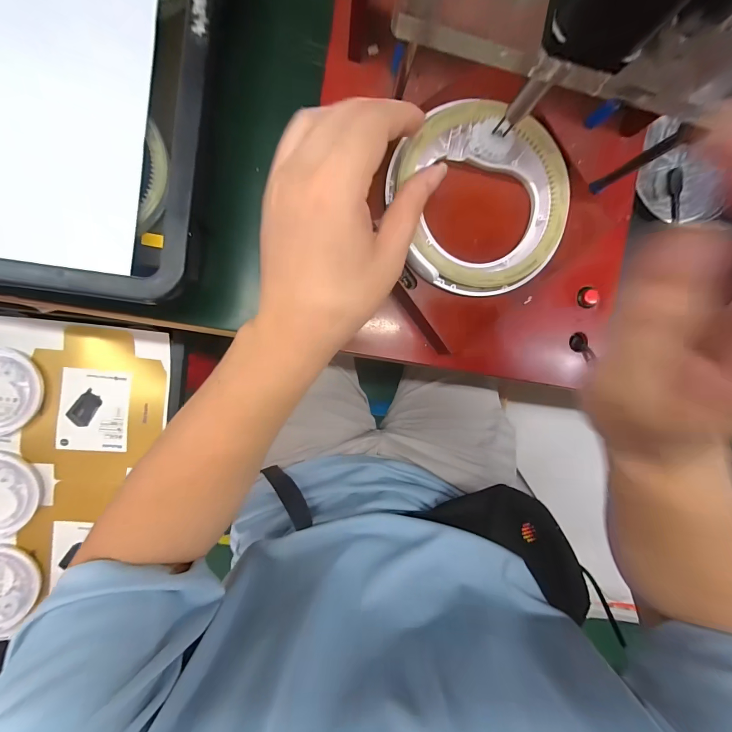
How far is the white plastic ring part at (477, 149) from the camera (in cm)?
22.9
